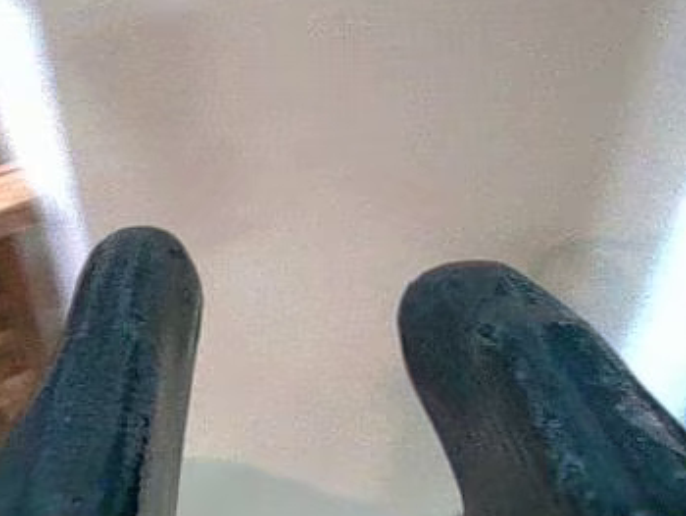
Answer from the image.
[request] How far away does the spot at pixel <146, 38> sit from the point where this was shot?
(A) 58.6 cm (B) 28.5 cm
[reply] B
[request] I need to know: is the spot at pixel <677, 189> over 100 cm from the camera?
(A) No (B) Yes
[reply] A
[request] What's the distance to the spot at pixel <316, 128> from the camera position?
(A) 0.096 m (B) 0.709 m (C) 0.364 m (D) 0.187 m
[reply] C
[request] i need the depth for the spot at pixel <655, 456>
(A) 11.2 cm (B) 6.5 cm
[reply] B
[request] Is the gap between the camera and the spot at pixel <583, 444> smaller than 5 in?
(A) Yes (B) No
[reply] A
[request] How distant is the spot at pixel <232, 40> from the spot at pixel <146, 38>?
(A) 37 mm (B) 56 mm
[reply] A
